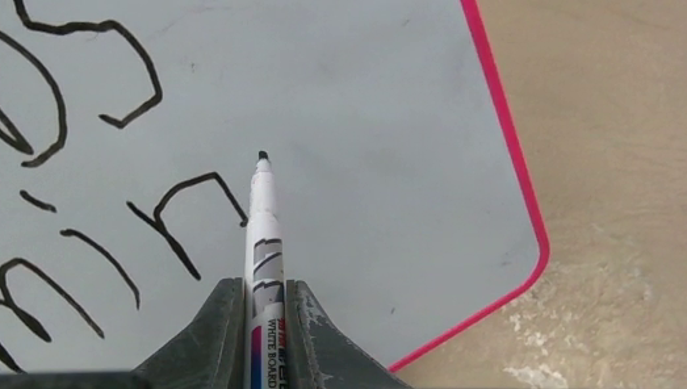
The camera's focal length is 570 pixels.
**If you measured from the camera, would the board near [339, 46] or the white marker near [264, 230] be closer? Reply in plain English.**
The white marker, it seems.

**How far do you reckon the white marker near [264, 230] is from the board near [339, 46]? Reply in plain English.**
roughly 0.083 m

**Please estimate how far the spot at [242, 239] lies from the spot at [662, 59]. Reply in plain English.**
Close to 0.289 m.

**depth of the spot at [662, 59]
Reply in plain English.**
Around 0.369 m.

